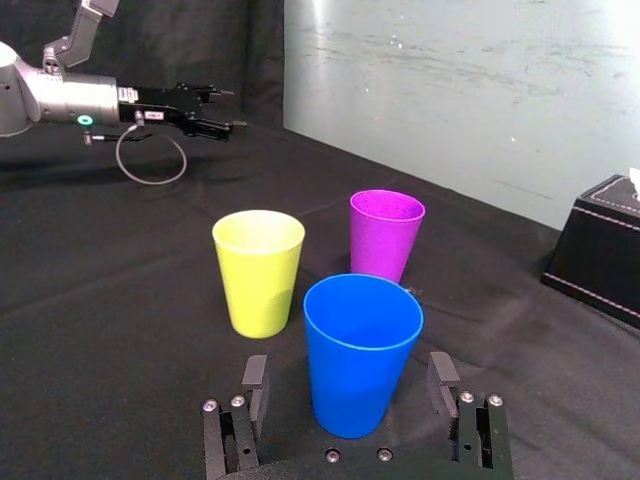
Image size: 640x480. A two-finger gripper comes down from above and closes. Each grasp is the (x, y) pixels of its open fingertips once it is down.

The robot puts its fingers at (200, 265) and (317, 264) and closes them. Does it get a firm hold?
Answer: Yes

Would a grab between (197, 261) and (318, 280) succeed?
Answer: Yes

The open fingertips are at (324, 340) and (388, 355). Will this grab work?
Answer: No

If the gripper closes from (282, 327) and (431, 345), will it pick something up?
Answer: Yes

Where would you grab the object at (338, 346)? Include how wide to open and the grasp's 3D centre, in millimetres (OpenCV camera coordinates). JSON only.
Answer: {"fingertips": [[283, 333], [431, 362]], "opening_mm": 85, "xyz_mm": [18, 58, 223]}

